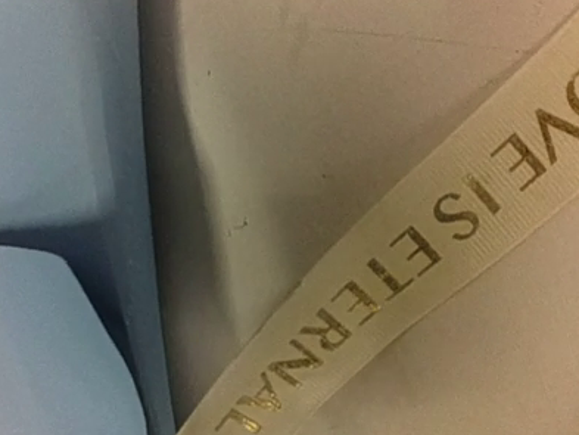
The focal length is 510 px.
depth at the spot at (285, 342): 0.123 m.
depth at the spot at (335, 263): 0.112 m.
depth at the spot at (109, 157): 0.110 m.
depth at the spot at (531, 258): 0.087 m.
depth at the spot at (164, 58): 0.133 m.
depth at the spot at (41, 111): 0.105 m.
